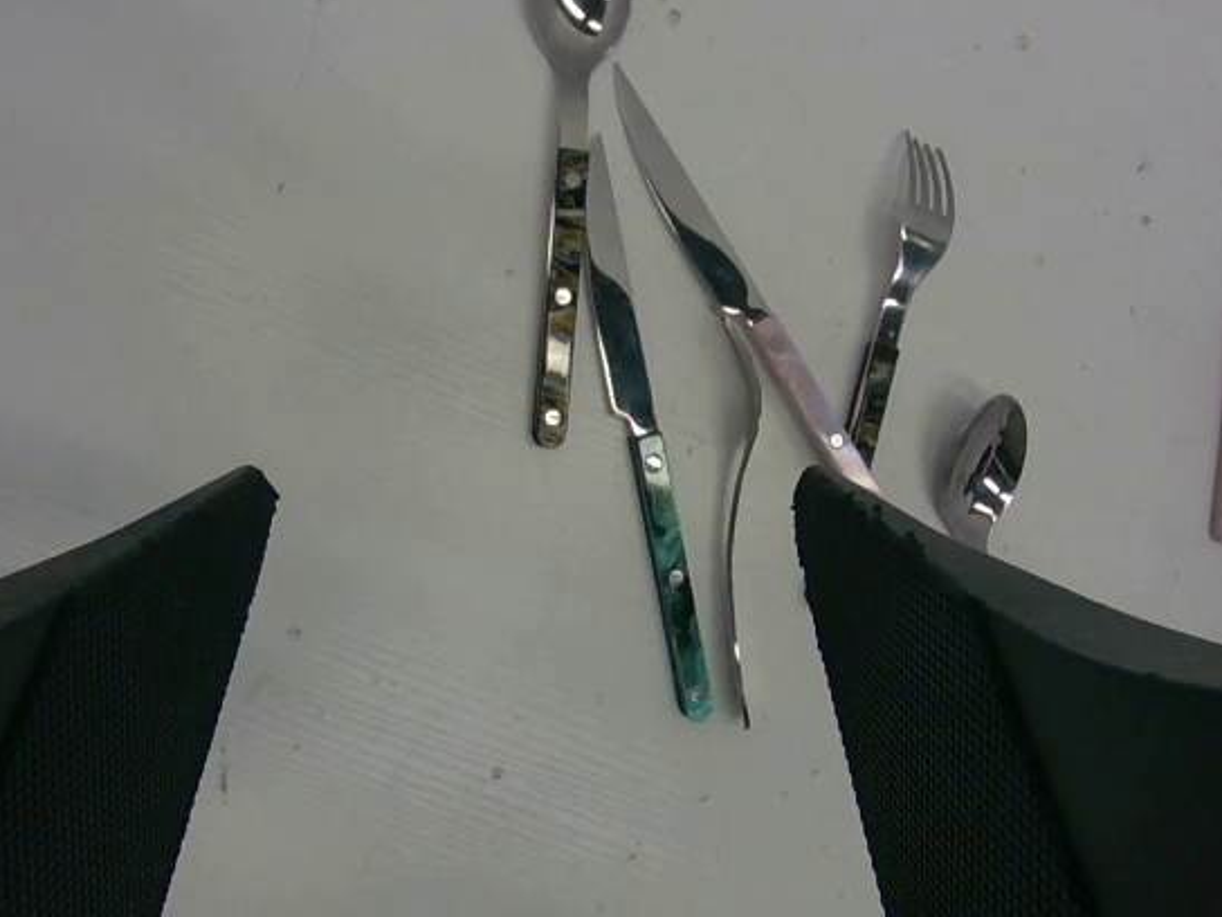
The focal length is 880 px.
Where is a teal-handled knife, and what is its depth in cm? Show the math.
Location: (623, 356)
Edges: (587, 181), (698, 720)
Apparent size = √((698 - 587)² + (720 - 181)²) = 550 px
True size ≈ 21.7 cm
Distance from the camera = focal length × true size / apparent size = 880 × 21.7 / 550 = 34.7 cm
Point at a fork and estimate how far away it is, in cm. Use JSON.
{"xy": [926, 225], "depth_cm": 37.2}
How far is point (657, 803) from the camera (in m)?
0.341
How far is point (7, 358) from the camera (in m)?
0.289
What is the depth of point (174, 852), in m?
0.115
